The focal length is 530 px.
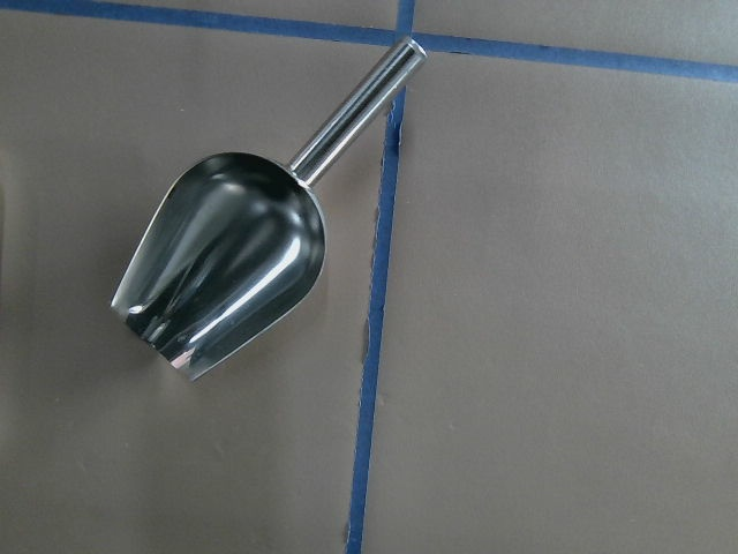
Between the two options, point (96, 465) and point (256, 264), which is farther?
point (96, 465)

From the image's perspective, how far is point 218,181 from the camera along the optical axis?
0.986ft

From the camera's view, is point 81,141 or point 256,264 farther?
point 81,141

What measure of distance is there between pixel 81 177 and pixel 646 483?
41.7 cm

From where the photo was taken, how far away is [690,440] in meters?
0.353

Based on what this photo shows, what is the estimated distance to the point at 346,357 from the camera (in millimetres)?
345

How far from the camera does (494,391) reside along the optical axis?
0.348 m

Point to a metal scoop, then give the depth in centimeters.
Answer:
(225, 271), 31.3 centimeters

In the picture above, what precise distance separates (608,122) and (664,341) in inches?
5.74

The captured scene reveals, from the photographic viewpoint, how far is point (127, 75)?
0.331 meters

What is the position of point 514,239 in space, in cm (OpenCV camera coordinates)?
(9.2, -2.3, 34.1)

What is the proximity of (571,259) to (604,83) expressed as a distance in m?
0.112

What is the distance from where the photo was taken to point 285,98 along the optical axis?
0.333 metres

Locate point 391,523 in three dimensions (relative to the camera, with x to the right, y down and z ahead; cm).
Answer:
(1.4, 16.4, 35.3)

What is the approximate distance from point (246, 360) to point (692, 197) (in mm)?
305

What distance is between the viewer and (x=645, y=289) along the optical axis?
13.59 inches

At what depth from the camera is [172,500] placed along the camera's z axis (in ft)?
1.148
